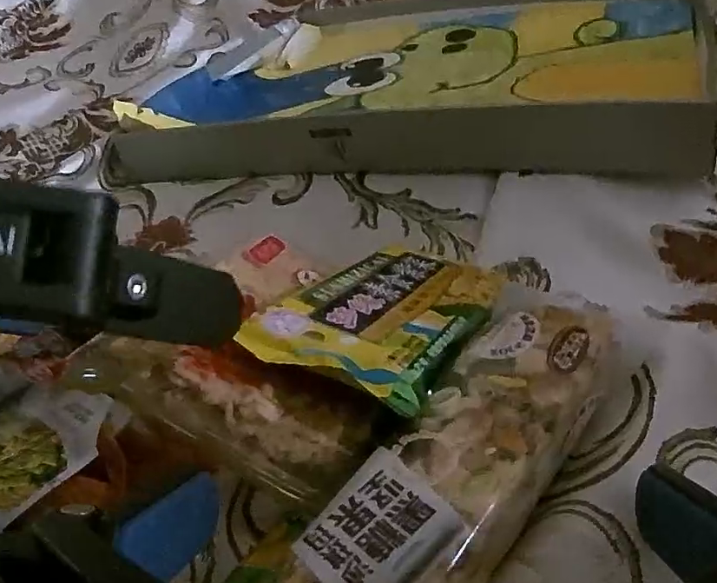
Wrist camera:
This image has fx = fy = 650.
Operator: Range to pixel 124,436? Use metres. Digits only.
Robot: 0.204
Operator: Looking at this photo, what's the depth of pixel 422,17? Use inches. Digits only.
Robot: 20.4
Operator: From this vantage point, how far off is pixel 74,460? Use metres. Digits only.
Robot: 0.197
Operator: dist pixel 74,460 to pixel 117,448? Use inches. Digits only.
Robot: 0.6
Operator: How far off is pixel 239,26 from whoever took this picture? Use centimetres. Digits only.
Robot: 61.0
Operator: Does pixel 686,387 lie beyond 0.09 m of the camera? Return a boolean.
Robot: True
